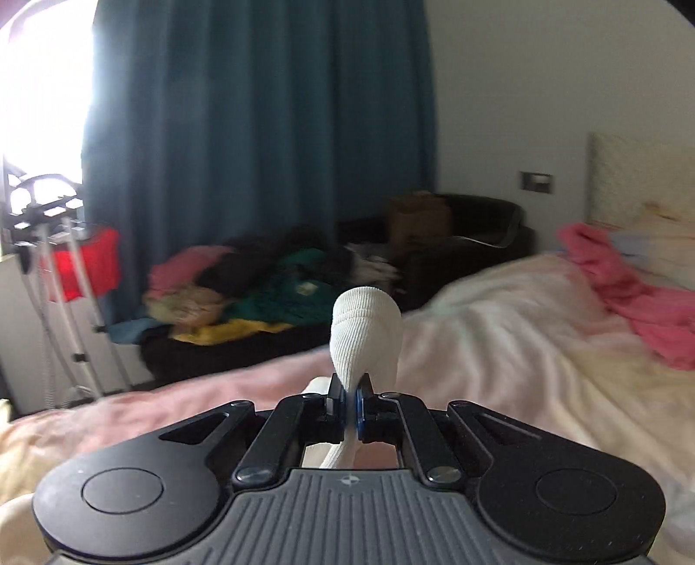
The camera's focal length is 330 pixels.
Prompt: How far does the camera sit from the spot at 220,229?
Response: 128.9 cm.

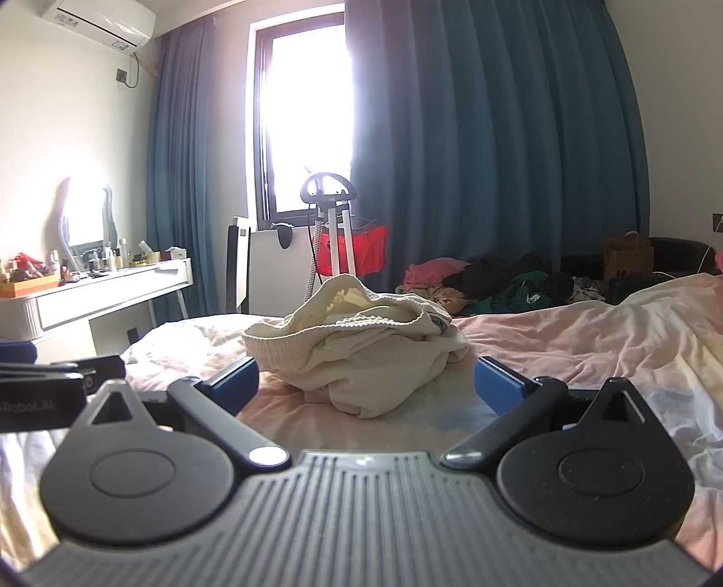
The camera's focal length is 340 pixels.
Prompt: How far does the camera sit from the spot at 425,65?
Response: 152.3 cm.

